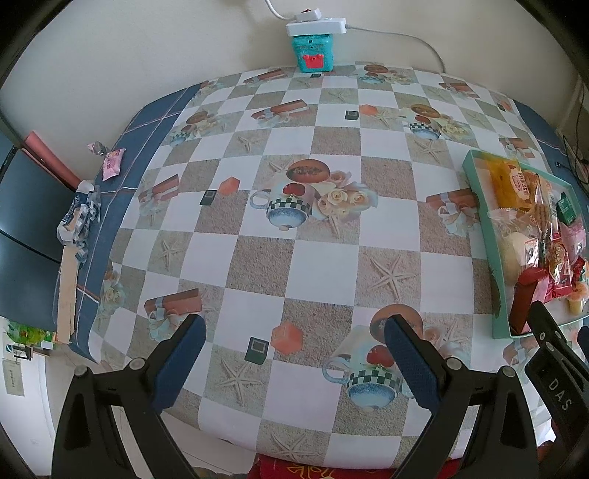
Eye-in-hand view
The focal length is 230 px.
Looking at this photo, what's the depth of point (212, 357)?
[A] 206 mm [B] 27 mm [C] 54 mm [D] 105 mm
A
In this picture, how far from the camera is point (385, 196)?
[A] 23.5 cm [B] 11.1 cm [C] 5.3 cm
A
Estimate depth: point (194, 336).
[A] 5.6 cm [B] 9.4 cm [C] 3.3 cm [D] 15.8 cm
B
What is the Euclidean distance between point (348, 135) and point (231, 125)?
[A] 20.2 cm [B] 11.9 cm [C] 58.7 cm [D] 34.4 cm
A
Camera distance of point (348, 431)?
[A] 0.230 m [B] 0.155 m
B
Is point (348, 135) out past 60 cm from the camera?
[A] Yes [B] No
B
